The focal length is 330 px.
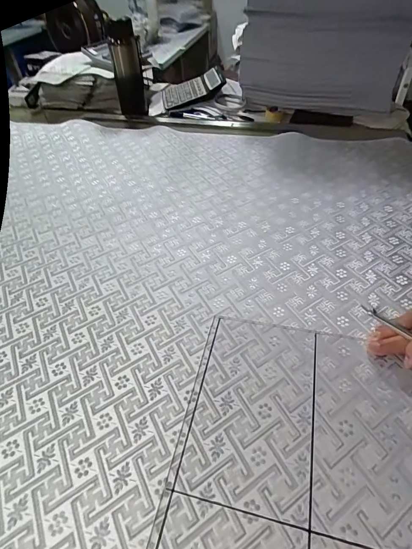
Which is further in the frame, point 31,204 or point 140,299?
point 31,204

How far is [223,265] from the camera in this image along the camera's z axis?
52.3 centimetres

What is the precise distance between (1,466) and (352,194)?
2.230 feet

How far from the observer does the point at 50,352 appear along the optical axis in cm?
42.0

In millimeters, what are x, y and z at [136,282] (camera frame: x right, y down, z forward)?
(-106, 12, 502)

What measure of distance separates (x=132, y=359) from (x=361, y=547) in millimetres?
287

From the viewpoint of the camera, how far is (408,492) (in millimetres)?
303

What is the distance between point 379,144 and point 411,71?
1991mm

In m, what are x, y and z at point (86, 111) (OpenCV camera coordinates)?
(-0.379, -0.516, 1.038)

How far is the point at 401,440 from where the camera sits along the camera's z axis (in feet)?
1.093

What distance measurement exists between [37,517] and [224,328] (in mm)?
270

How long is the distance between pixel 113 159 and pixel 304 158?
441mm

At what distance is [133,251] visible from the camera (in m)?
0.549

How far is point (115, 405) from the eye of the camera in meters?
0.370

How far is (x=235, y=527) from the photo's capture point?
0.288m

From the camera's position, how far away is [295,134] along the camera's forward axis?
2.710ft

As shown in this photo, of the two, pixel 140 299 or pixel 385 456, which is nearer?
pixel 385 456

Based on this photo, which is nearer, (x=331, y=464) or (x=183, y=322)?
(x=331, y=464)

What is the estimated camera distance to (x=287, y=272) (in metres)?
0.503

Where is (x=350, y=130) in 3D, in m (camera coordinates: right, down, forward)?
(0.387, -0.387, 0.881)

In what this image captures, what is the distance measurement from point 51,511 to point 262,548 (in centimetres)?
19.2

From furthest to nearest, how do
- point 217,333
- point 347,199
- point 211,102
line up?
point 211,102
point 347,199
point 217,333

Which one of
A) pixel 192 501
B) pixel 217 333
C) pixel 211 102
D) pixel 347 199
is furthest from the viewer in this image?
pixel 211 102
